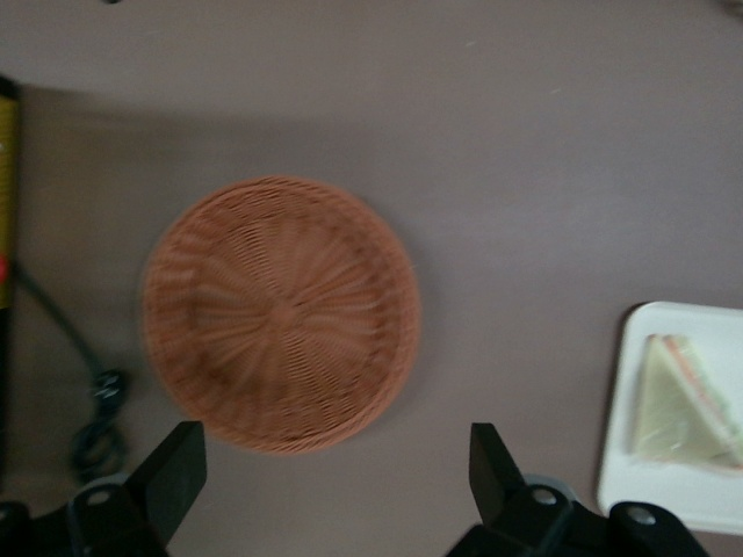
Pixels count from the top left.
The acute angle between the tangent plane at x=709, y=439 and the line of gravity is 89 deg.
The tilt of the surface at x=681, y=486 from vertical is 89 deg.
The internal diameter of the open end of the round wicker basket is 27 centimeters.
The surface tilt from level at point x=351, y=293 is 5 deg.
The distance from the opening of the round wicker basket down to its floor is 5 centimeters.
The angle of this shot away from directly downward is 4 deg.
